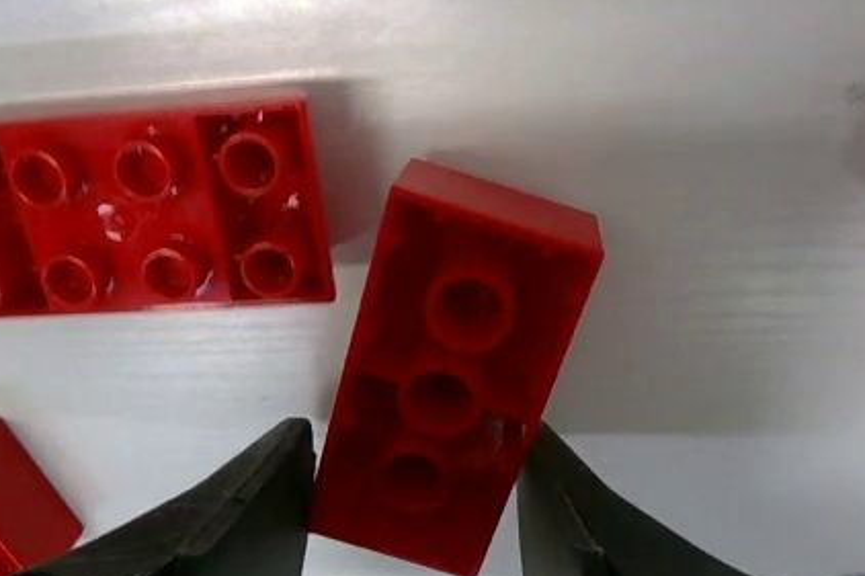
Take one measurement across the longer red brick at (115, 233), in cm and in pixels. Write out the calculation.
True size ≈ 3.1 cm
Opposite edges: (106, 113), (122, 309)
Size in the image = √((122 − 106)² + (309 − 113)²) = 197 px
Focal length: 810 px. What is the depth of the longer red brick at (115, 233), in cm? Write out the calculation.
Depth = focal length × true size ÷ size in the image = 810 × 3.1 ÷ 197 = 12.7 cm
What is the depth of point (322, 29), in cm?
12.5
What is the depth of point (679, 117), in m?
0.126
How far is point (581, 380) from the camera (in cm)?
14.8
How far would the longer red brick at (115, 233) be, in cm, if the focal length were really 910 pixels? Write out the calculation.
Depth = focal length × true size ÷ size in the image = 910 × 3.1 ÷ 197 = 14.3 cm
